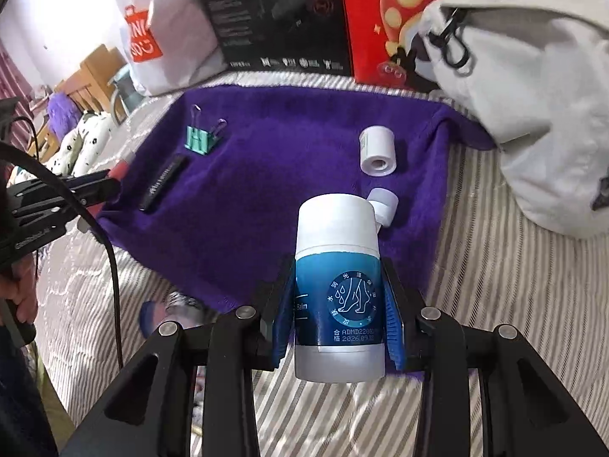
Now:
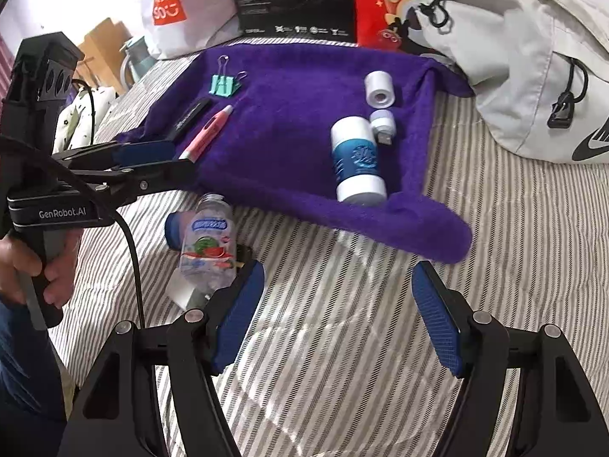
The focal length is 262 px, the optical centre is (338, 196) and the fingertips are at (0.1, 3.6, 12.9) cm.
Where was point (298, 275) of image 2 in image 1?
[276, 389]
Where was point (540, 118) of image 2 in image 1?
[583, 195]
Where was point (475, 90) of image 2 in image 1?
[500, 147]
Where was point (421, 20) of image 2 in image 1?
[431, 52]
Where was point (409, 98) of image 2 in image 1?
[416, 159]
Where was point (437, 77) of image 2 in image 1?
[452, 130]
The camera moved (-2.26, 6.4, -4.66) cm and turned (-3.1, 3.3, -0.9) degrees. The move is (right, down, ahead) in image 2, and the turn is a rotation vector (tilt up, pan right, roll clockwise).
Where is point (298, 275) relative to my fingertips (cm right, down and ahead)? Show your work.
Same point in image 1: (276, 389)
Lens distortion: too large to triangulate
Estimated depth ≈ 19.1 cm
Right of the camera ≈ -3.0 cm
Down from the camera ≈ 6.0 cm
From the fingertips = (right, down, depth) - fingertips = (-3.0, 6.0, 19.1) - (0.1, 3.6, 12.9) = (-3.1, 2.4, 6.2) cm
Between the fingers? no
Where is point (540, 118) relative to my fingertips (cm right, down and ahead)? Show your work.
Same point in image 1: (583, 195)
Lens distortion: too large to triangulate
Estimated depth ≈ 17.2 cm
Right of the camera ≈ 17.9 cm
Down from the camera ≈ -6.9 cm
From the fingertips = (right, down, depth) - fingertips = (17.9, -6.9, 17.2) - (0.1, 3.6, 12.9) = (17.8, -10.5, 4.3) cm
Between the fingers? no
